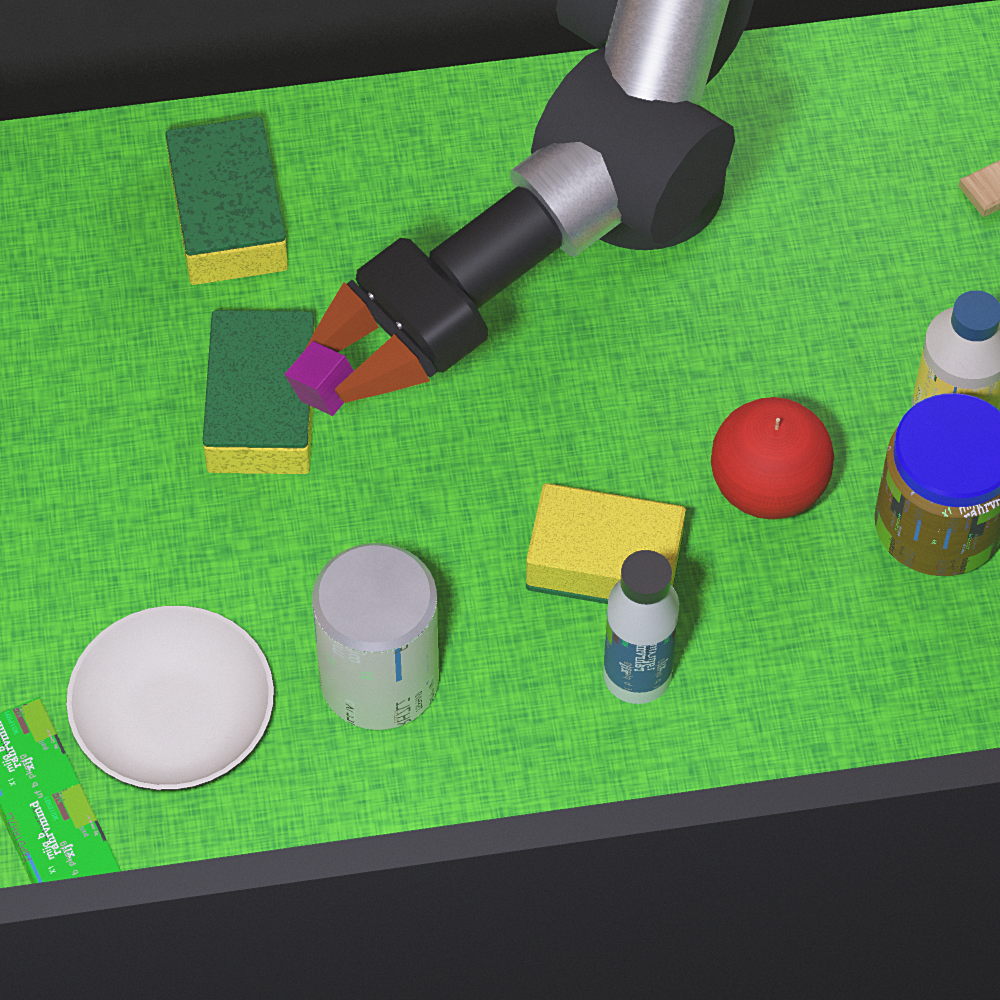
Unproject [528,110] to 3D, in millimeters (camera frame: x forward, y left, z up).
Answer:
(2240, -20, 270)

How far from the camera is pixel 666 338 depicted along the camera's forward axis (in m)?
2.144

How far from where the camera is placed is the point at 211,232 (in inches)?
84.11

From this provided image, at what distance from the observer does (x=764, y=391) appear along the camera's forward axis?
212.3 cm

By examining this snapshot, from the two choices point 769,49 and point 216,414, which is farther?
point 769,49

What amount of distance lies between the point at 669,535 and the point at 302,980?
399mm

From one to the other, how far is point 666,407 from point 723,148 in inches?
8.40

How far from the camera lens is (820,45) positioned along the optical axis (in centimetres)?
227.1

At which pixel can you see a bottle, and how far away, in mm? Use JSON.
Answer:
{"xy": [641, 629], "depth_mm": 1925}

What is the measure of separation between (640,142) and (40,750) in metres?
0.513

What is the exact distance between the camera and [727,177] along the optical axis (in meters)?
2.211

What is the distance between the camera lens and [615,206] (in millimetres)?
1952

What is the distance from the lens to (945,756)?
1717mm

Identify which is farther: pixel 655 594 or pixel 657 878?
pixel 655 594

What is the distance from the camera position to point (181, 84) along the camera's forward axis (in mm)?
2773

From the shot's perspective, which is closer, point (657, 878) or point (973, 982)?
point (657, 878)

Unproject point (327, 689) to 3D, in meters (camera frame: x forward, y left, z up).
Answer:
(1.979, 0.105, -0.116)

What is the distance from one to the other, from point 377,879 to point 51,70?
1221mm
